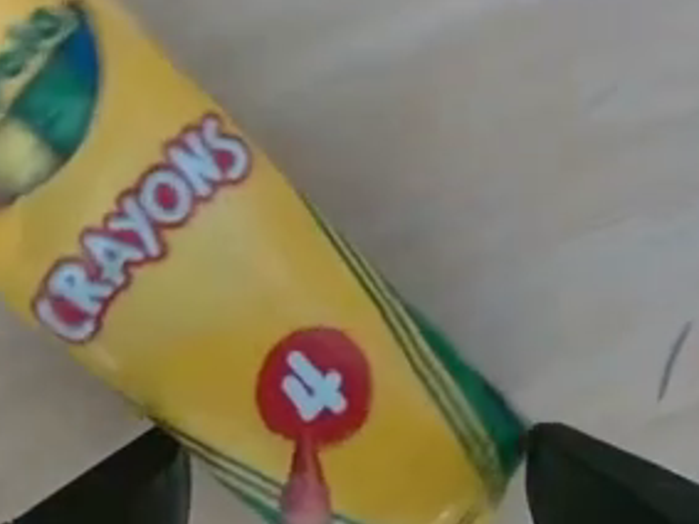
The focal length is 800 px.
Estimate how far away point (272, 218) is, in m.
0.095
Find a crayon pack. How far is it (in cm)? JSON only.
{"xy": [186, 265], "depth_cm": 9.3}
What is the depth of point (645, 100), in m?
0.117
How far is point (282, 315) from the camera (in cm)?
9.5
